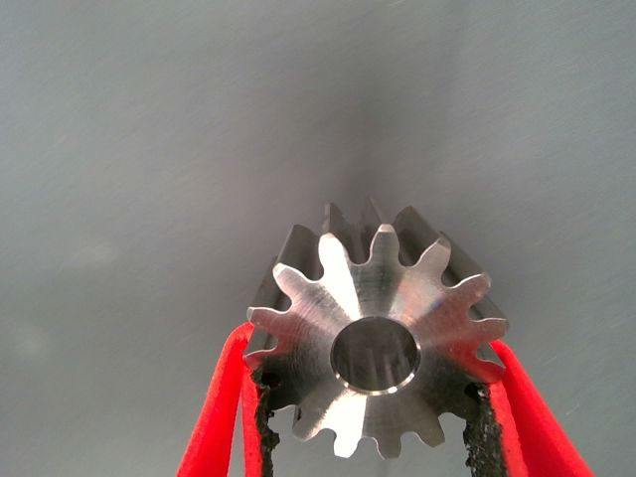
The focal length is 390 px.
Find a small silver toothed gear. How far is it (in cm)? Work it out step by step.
Position in the image: (376, 355)
Edges: (280, 255), (461, 417)
Span in the image = √((461 - 280)² + (417 - 255)²) = 243 px
Actual span ≈ 4.8 cm
Distance = focal length · actual span / span in the image = 390 · 4.8 / 243 = 7.7 cm
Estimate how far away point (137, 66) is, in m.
0.134
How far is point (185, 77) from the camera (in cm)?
13.4
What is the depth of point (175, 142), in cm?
14.3
